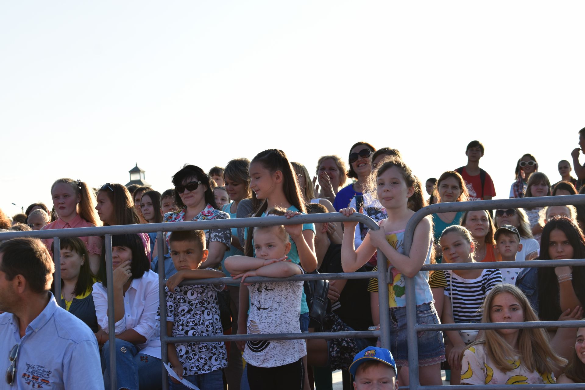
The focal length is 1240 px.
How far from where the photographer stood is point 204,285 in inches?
366

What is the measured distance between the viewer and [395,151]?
36.7 ft

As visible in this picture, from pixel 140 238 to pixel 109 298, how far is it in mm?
1377

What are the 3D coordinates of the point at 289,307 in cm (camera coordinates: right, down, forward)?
(-2, 80, 879)

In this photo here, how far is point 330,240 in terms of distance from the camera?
11.3 meters

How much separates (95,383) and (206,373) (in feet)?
7.78

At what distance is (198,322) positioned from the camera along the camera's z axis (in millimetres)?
9133

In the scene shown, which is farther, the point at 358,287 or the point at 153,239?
the point at 153,239

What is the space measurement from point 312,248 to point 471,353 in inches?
55.3

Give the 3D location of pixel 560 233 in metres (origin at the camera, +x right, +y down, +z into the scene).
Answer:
(2.09, 0.30, 9.65)

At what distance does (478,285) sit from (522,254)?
139 inches

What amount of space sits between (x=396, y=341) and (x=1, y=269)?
110 inches

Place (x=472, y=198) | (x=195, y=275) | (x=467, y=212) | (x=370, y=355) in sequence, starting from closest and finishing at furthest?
(x=370, y=355) → (x=195, y=275) → (x=467, y=212) → (x=472, y=198)

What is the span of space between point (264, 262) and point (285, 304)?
393 mm

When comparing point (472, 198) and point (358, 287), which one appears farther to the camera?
point (472, 198)

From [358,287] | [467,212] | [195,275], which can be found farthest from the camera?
[467,212]

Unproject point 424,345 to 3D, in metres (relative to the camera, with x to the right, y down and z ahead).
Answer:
(0.90, 1.02, 8.43)

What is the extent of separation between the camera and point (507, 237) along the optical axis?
12.5 m

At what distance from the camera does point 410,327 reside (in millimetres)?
8141

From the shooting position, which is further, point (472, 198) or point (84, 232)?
point (472, 198)

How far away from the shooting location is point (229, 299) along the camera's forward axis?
409 inches

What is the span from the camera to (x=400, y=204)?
8.95m

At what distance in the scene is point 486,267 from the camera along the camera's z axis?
7848 mm
